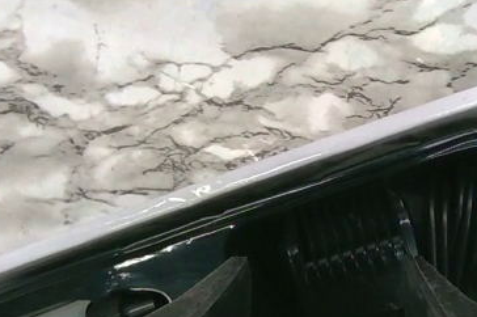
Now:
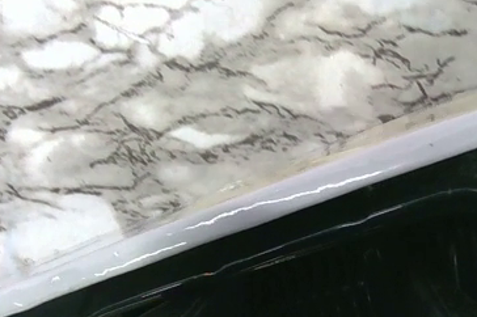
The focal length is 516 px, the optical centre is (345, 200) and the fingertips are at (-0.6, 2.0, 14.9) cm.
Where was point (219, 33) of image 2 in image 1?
[244, 81]
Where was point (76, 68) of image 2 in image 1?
[142, 104]
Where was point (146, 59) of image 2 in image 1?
[192, 98]
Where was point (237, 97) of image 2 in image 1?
[254, 124]
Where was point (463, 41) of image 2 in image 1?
[406, 87]
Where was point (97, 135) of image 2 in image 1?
[151, 151]
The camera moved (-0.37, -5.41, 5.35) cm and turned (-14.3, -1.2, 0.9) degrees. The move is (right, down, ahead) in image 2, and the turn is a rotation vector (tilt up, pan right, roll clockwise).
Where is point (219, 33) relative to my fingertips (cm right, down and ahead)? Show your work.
In image 1: (244, 81)
Lens distortion: small
Without the rotation = (244, 81) rotated by (14.3, 1.2, -0.9) degrees = (243, -64)
Parallax in y = -64 - 33 = -97 px
Pixels from centre = -64 - 200 = -264 px
Depth = (focal length * move down - pixels from centre * move ahead) / parallax = (516 * (-5.41) - (-264) * 5.35) / (-97) = (-2791.56 - (-1412.4)) / (-97) = -1379.16 / (-97) = 14.2 cm
Right of the camera = (x - centre x) * depth / focal length = (219 - 345) * 14.2 / 516 = -3.5 cm
Down from the camera = (y - centre y) * depth / focal length = (33 - 200) * 14.2 / 516 = -4.6 cm
From the fingertips = (right, down, depth) - fingertips = (-3.5, -4.6, 14.2) - (-0.6, 2.0, 14.9) = (-2.9, -6.6, -0.7) cm
If I closed now, would that point be between the fingertips? no
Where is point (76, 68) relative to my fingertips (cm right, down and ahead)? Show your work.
In image 1: (142, 104)
Lens distortion: small
Without the rotation = (142, 104) rotated by (14.3, 1.2, -0.9) degrees = (136, -34)
Parallax in y = -34 - 68 = -102 px
Pixels from centre = -34 - 200 = -234 px
Depth = (focal length * move down - pixels from centre * move ahead) / parallax = (516 * (-5.41) - (-234) * 5.35) / (-102) = (-2791.56 - (-1251.9)) / (-102) = -1539.66 / (-102) = 15.1 cm
Right of the camera = (x - centre x) * depth / focal length = (76 - 345) * 15.1 / 516 = -7.9 cm
Down from the camera = (y - centre y) * depth / focal length = (68 - 200) * 15.1 / 516 = -3.9 cm
From the fingertips = (right, down, depth) - fingertips = (-7.9, -3.9, 15.1) - (-0.6, 2.0, 14.9) = (-7.3, -5.9, 0.2) cm
If I closed now, would that point be between the fingertips? no
